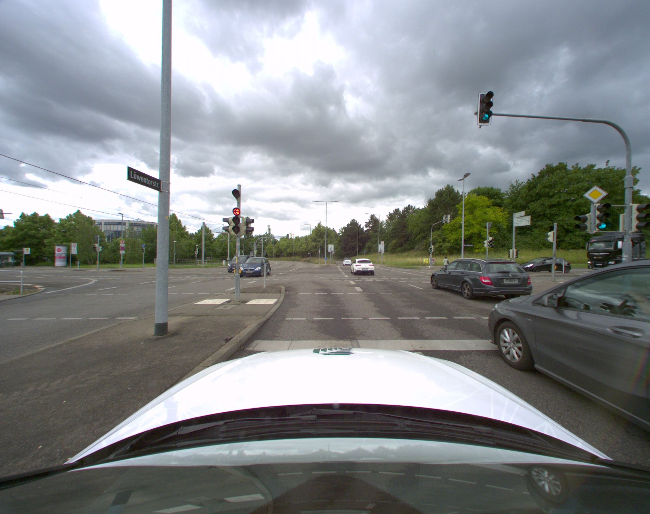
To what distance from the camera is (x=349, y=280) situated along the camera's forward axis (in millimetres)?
15921

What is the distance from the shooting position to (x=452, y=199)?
5106 cm

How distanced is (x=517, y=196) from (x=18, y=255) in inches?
4224

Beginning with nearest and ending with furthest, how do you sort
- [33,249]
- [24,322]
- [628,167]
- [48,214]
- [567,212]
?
[24,322] < [628,167] < [567,212] < [33,249] < [48,214]

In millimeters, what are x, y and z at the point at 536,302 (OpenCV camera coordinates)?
(2626, 587, 3090)

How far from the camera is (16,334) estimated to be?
4910 mm

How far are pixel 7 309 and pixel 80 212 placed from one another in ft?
221

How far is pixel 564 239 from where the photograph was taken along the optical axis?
41904 mm

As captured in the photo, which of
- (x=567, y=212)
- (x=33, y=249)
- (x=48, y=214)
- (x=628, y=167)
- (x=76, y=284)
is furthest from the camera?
(x=48, y=214)

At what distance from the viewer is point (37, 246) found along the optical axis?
53.1 m

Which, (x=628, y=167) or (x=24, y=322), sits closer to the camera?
(x=24, y=322)

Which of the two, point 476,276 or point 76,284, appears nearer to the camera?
point 476,276

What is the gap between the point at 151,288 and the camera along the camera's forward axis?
40.6ft

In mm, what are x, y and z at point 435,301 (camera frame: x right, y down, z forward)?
(3512, 1505, 8023)

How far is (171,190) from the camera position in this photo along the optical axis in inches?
179

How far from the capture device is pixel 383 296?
30.2 ft

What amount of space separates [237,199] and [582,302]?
8263 millimetres

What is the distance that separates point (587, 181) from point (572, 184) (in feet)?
6.57

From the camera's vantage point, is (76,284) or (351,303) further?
(76,284)

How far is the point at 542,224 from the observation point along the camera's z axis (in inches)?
1692

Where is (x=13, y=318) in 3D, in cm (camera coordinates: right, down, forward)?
(-814, 161, 626)

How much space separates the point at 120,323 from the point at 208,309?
6.83ft

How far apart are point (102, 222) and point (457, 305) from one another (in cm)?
9288
